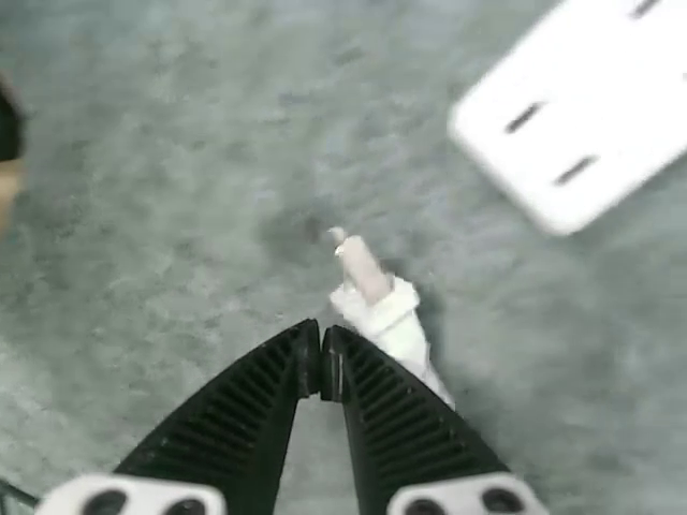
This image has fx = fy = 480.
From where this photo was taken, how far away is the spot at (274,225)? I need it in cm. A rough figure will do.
around 12 cm

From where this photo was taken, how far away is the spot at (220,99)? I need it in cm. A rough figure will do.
around 12 cm

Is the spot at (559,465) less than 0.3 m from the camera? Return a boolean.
true

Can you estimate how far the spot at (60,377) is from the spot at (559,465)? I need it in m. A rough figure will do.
around 0.16 m

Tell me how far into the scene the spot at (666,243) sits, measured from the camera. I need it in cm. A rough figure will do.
around 10 cm

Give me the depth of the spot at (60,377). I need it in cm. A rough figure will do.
around 17 cm

